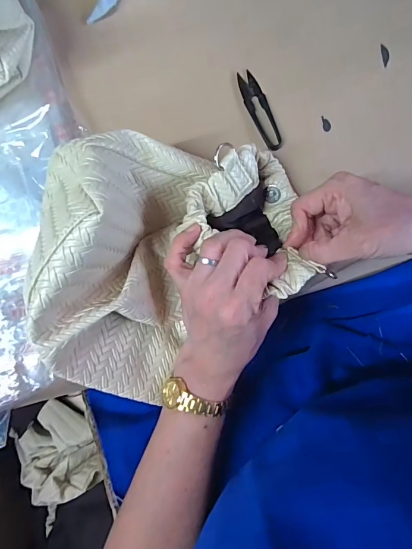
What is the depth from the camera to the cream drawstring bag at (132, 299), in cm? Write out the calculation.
Opposite edges: (141, 133), (141, 402)
Actual span across the view ≈ 21.9 cm
Span in pixels = 402 - 133 = 269 px
Focal length ≈ 370 px
Depth = focal length * actual span / span in pixels = 370 * 21.9 / 269 = 30.1 cm
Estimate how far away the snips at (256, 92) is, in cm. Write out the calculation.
Opposite edges: (239, 73), (277, 150)
Actual span across the view ≈ 9.4 cm
Span in pixels = sqrt((277 - 239)^2 + (150 - 73)^2) = 86 px
Depth = focal length * actual span / span in pixels = 370 * 9.4 / 86 = 40.4 cm
